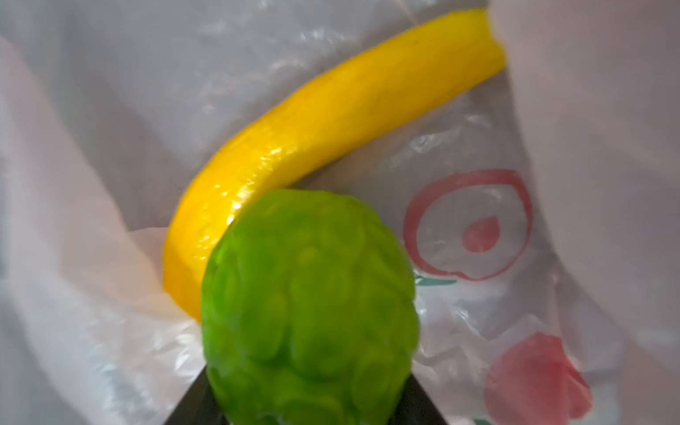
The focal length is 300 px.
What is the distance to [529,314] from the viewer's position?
0.14 metres

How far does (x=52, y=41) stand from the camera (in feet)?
0.41

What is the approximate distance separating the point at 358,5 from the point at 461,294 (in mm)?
118

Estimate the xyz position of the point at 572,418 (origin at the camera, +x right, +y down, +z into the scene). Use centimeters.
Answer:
(10.2, 8.4, 14.7)

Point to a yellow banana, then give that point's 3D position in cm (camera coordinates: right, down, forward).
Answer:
(340,115), at (-0.1, -3.1, 9.9)

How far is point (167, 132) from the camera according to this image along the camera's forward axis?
13.0cm

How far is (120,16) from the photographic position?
0.12 m

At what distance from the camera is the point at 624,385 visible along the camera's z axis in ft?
0.46

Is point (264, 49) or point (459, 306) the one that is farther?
point (459, 306)

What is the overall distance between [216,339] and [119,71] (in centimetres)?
12.7

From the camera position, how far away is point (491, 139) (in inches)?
4.59

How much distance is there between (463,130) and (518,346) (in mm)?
92

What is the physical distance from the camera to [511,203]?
123 millimetres

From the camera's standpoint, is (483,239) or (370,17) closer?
(370,17)

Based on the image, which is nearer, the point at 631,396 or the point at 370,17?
the point at 370,17

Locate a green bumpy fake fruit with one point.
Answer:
[307,325]

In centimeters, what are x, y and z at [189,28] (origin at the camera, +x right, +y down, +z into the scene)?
(-6.4, -7.3, 11.6)

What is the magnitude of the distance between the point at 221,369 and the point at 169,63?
11.9 cm

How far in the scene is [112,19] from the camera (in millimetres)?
119
